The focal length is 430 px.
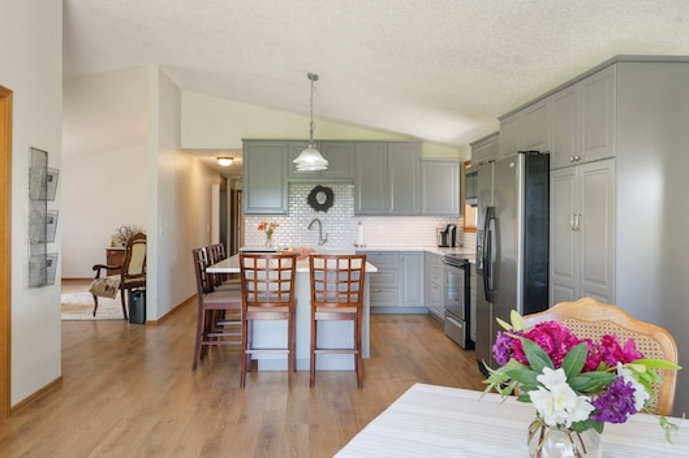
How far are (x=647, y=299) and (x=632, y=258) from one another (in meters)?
0.25

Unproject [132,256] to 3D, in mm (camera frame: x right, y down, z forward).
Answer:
(-2664, 350, 5252)

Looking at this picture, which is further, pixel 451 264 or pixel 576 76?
pixel 451 264

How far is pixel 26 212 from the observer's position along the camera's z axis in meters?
2.76

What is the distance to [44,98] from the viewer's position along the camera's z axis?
117 inches

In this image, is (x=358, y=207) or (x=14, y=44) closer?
(x=14, y=44)

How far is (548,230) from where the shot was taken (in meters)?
3.10

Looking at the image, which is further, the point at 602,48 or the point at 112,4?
the point at 112,4

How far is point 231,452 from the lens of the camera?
2317 mm

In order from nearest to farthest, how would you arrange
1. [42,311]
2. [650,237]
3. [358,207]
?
[650,237] → [42,311] → [358,207]

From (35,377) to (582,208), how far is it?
380cm

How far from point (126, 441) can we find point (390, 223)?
4.58m

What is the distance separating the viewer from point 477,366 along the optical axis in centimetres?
382

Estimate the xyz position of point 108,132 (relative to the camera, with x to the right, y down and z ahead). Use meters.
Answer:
(-3.90, -1.61, 6.88)

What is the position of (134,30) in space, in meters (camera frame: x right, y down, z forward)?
(-1.98, -1.88, 3.93)

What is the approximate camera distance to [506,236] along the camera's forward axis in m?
3.28

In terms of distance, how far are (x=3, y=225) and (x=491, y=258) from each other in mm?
3419

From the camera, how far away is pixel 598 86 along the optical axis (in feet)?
8.59

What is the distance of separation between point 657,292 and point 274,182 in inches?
176

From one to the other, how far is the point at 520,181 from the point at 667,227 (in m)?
0.89

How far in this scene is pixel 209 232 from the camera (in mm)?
7953

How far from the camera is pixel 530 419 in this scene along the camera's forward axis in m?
1.20

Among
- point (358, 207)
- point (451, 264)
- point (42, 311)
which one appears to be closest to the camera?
point (42, 311)
